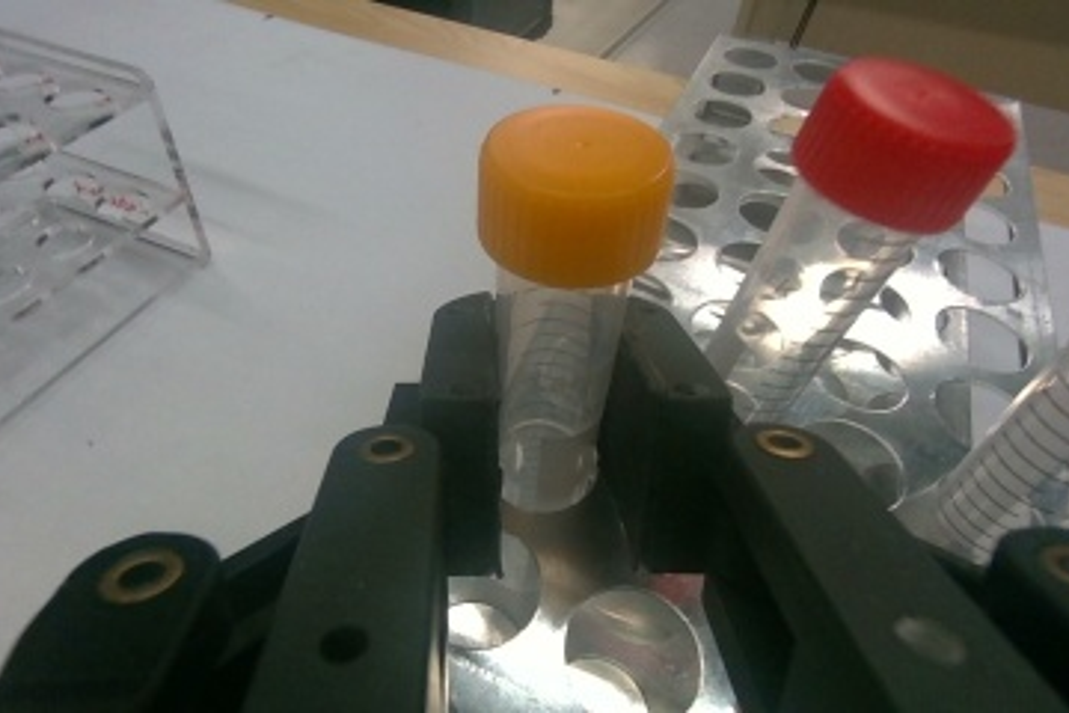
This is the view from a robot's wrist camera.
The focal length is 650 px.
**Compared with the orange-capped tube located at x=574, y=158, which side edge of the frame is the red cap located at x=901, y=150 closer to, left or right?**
Right.

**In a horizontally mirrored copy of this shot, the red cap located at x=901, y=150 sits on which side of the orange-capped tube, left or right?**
Left.

